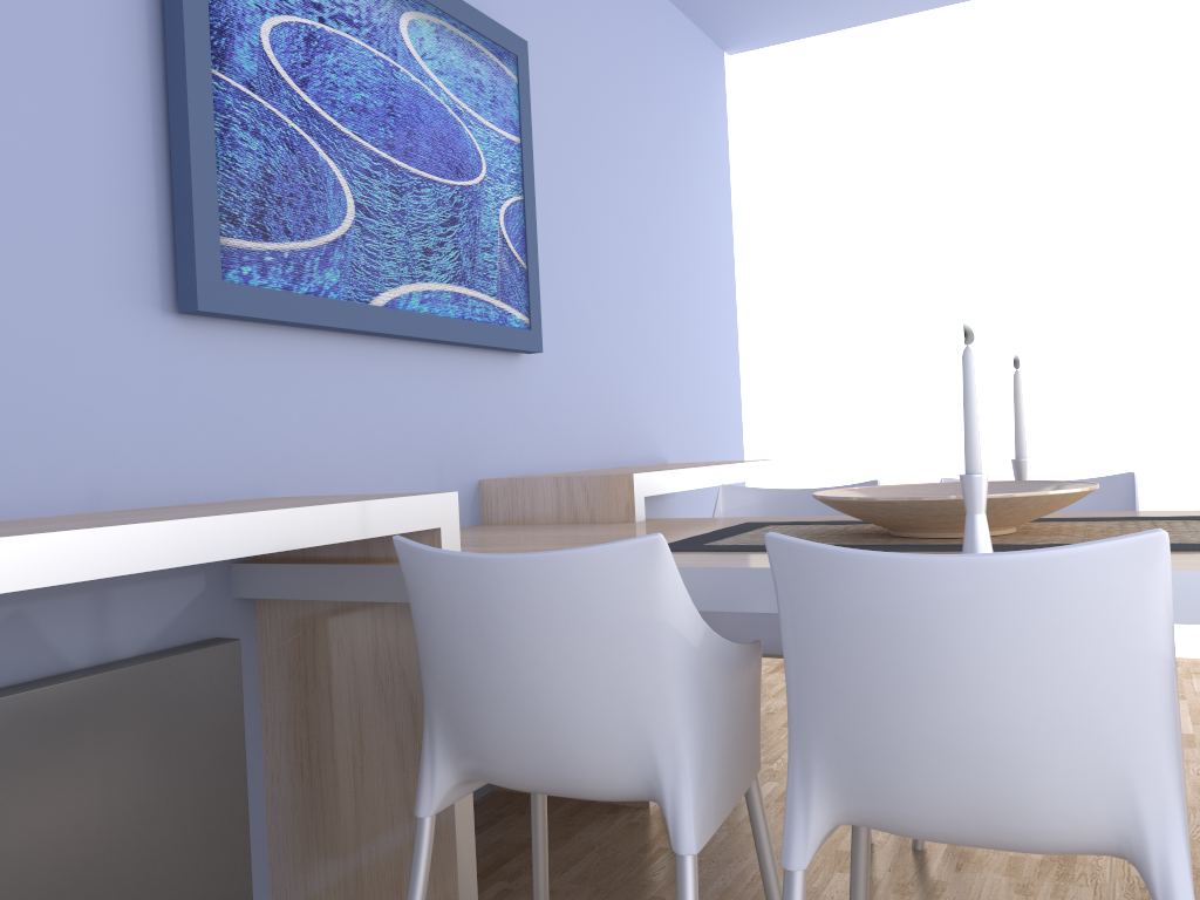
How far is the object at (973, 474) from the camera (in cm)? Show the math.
Edges: (969, 326), (978, 553)
True size: about 33.3 cm
Apparent size = sqrt((978 - 969)^2 + (553 - 326)^2) = 227 px
Focal length: about 1040 px
Depth = focal length * true size / apparent size = 1040 * 33.3 / 227 = 152.6 cm
